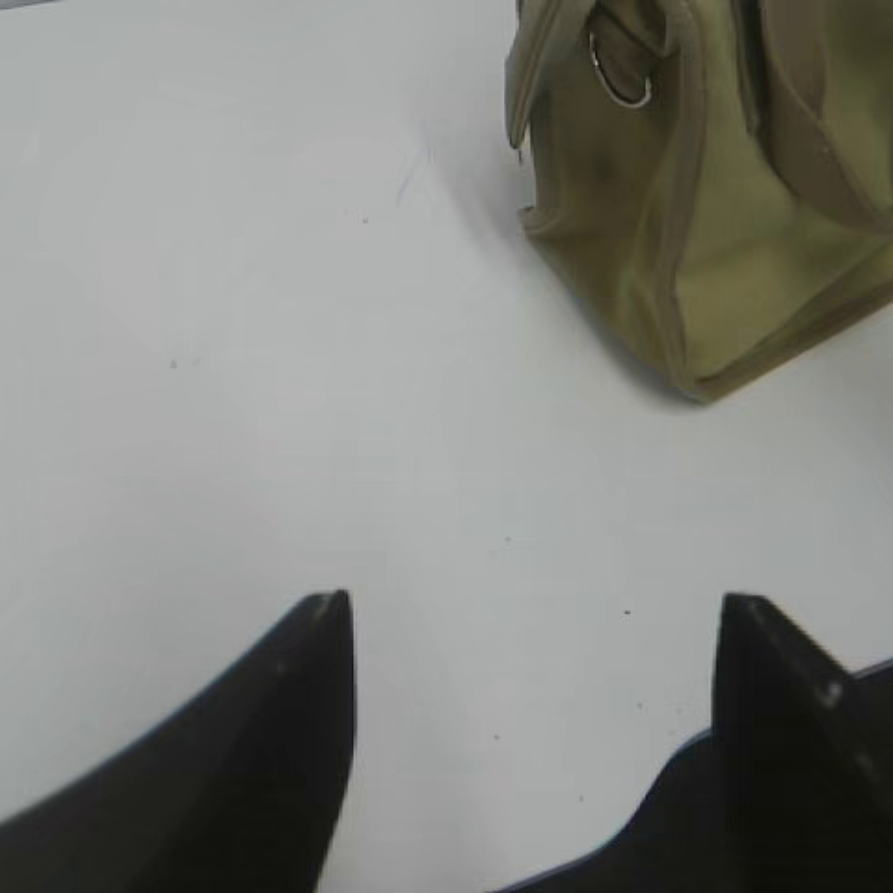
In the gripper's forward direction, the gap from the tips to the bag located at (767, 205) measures 270 mm.
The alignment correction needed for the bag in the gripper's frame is 96 mm to the right and 20 mm up.
